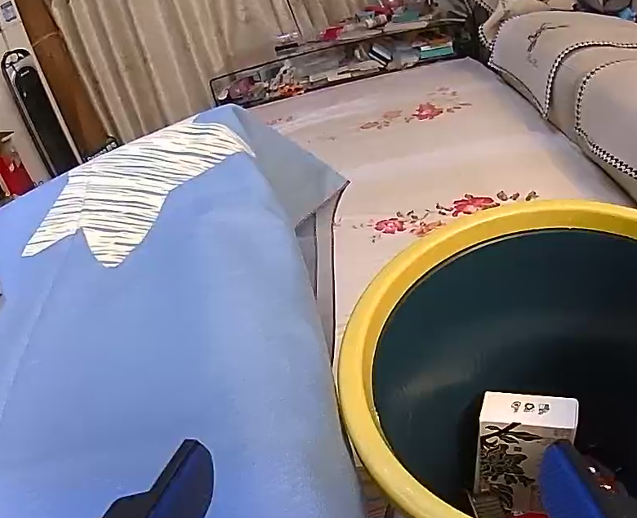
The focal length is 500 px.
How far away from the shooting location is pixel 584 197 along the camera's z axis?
3.615 ft

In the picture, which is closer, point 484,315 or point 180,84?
point 484,315

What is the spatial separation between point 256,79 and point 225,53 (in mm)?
347

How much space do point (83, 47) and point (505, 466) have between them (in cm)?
298.3

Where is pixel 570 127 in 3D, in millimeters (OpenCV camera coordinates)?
(688, -388, 1247)

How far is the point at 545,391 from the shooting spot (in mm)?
361

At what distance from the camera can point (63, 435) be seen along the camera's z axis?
197mm

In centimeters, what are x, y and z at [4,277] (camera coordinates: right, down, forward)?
(-25.5, 0.7, 35.0)

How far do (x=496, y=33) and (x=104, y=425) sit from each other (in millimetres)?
1955

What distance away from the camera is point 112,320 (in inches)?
9.98

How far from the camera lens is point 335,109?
2005 mm

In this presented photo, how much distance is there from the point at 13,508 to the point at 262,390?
12.7 centimetres

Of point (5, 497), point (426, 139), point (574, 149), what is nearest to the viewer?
point (5, 497)

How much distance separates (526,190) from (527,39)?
65.3 centimetres

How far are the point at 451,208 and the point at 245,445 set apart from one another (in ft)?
3.639

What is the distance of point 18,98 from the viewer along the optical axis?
80.24 inches

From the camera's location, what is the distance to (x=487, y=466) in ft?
1.200

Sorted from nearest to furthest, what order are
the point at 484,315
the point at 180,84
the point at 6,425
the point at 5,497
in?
1. the point at 5,497
2. the point at 6,425
3. the point at 484,315
4. the point at 180,84

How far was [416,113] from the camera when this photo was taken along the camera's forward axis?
176.1cm

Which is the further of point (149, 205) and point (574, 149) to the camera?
point (574, 149)

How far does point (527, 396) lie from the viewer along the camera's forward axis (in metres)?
0.343

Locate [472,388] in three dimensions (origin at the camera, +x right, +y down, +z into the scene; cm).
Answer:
(11.6, 9.7, 35.8)

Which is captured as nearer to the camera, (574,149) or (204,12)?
(574,149)
